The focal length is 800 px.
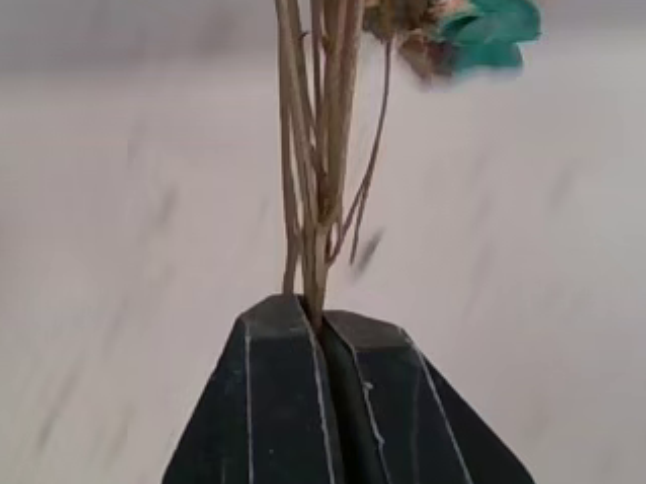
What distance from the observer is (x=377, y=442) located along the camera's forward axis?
68mm

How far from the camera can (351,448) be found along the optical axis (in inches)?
2.75

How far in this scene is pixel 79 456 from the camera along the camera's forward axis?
0.184 metres

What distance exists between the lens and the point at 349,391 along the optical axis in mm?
75

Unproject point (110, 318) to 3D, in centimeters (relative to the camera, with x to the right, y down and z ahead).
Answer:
(-5.6, 2.0, 20.6)

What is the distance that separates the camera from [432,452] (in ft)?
0.223

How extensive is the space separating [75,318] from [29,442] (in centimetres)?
3.5

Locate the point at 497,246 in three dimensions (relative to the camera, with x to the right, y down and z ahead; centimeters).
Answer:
(4.5, 0.1, 21.5)

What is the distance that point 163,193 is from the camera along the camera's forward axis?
22.9 centimetres

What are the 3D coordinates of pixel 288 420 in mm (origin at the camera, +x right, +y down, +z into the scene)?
(-3, 16, 69)

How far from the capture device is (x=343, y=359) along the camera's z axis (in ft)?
0.260

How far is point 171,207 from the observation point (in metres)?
0.226

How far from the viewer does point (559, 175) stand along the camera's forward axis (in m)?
0.226
